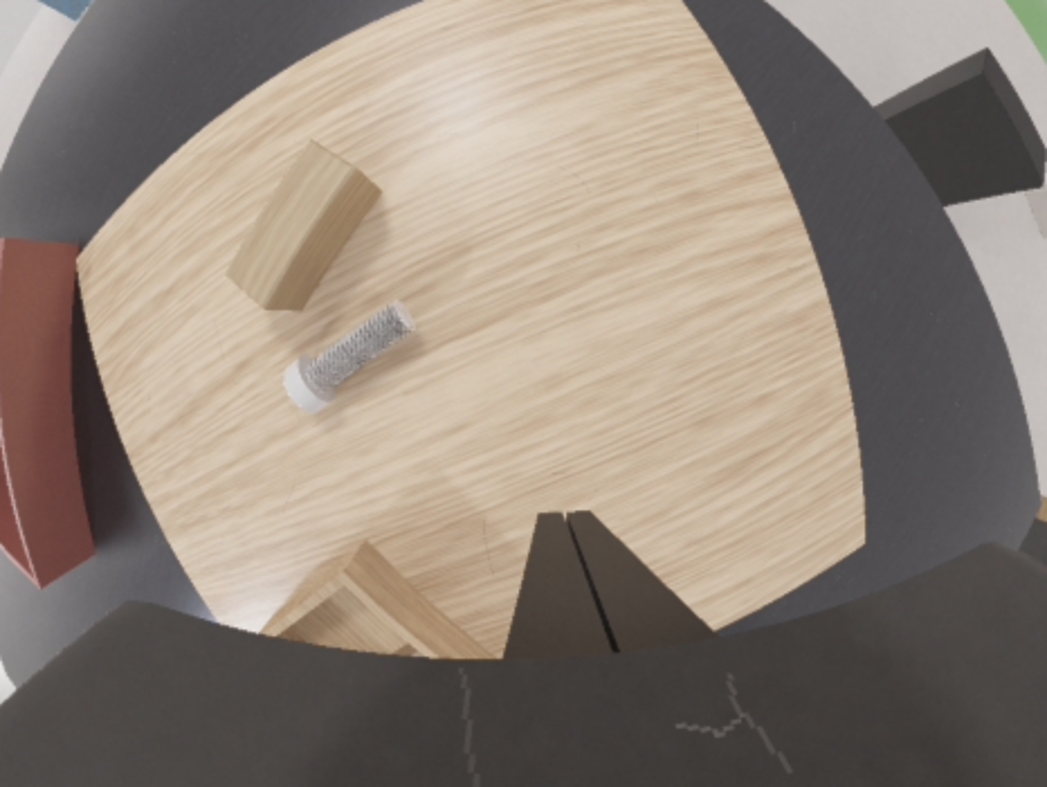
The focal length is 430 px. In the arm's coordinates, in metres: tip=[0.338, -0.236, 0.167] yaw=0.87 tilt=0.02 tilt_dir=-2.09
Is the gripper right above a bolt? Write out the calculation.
Bolt: pixel (344, 356)
Going straight down, the gripper lands at: (546, 444)
Gap right in the picture: about -0.084 m
Gap up in the picture: about 0.044 m
Picture right, in the arm's axes = (cos(yaw), sin(yaw)) = (cos(0.87), sin(0.87)) = (0.645, 0.764)
Picture up, in the arm's axes = (-sin(yaw), cos(yaw)) = (-0.764, 0.645)
Move = gap right * picture right + gap up * picture up = -0.084 * (0.645, 0.764) + 0.044 * (-0.764, 0.645) = (-0.088, -0.036) m
Goal = tip + move = (0.338, -0.236) + (-0.088, -0.036) = (0.250, -0.272) m
Distance to move = sqrt((-0.088)^2 + (-0.036)^2) = 0.095 m
Lined up (within 0.02 m)? 0.095 >= 0.02, so no
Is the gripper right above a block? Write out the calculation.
Block: pixel (302, 230)
Going straight down, the gripper lands at: (546, 444)
Gap right in the picture: about -0.095 m
Gap up in the picture: about 0.097 m
Picture right, in the arm's axes = (cos(yaw), sin(yaw)) = (cos(0.87), sin(0.87)) = (0.645, 0.764)
Picture up, in the arm's axes = (-sin(yaw), cos(yaw)) = (-0.764, 0.645)
Move = gap right * picture right + gap up * picture up = -0.095 * (0.645, 0.764) + 0.097 * (-0.764, 0.645) = (-0.135, -0.010) m
Goal = tip + move = (0.338, -0.236) + (-0.135, -0.010) = (0.203, -0.246) m
Distance to move = sqrt((-0.135)^2 + (-0.010)^2) = 0.135 m
Lined up (within 0.02 m)? 0.135 >= 0.02, so no
